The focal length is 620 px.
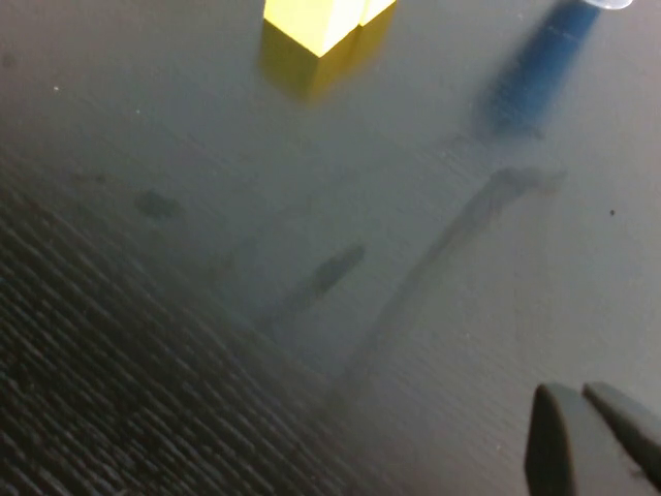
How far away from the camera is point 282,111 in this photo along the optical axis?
0.296 meters

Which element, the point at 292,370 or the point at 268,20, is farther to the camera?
the point at 268,20

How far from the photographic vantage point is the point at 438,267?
276 mm

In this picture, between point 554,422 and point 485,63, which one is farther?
point 485,63

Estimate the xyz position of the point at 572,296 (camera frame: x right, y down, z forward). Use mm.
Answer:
(114, 19, 287)

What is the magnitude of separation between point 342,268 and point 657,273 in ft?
0.524

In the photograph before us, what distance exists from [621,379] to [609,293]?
0.136 feet

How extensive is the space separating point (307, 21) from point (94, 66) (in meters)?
0.104

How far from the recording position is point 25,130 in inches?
10.15

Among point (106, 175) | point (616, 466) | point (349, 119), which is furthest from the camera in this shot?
point (349, 119)

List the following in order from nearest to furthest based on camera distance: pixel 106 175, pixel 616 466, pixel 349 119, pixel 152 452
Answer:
pixel 616 466, pixel 152 452, pixel 106 175, pixel 349 119

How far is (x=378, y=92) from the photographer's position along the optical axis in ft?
1.040

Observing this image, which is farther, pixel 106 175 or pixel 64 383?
pixel 106 175

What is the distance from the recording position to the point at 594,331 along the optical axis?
0.921 ft

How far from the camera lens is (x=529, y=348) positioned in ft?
0.878

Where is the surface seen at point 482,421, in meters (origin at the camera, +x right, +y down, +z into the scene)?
(0.063, 0.065, 0.247)

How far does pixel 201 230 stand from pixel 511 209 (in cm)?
14.9

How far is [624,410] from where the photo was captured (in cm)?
10.1

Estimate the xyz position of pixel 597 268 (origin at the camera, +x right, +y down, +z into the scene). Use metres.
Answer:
(0.130, 0.006, 0.298)

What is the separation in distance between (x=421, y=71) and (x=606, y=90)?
0.115 meters

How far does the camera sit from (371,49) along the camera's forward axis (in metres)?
0.330

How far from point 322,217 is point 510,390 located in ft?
0.349

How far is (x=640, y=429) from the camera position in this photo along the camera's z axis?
0.311ft
